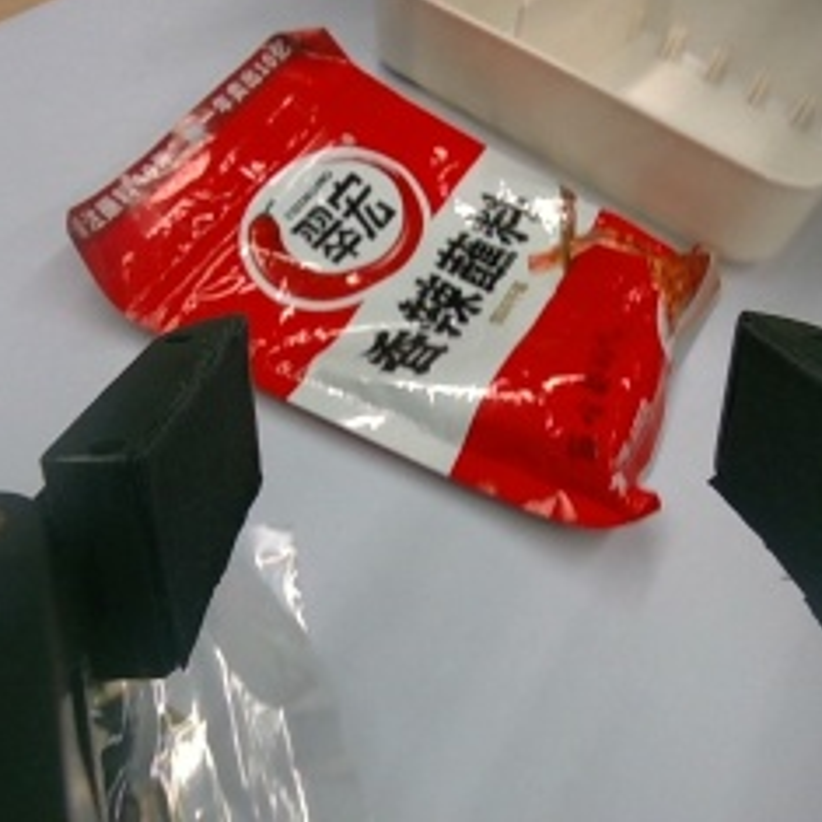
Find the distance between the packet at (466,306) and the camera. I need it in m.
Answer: That's 0.279 m.
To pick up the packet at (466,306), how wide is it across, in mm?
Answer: Best guess: 207 mm.
